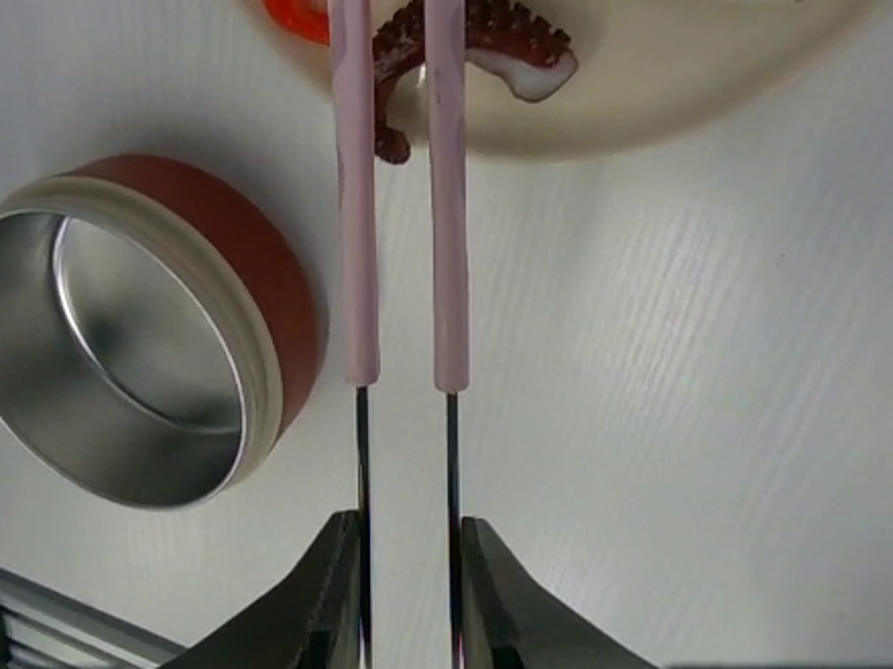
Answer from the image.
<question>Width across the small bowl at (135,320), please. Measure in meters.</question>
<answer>0.107 m</answer>
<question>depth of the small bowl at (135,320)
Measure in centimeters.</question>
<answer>29.7 cm</answer>
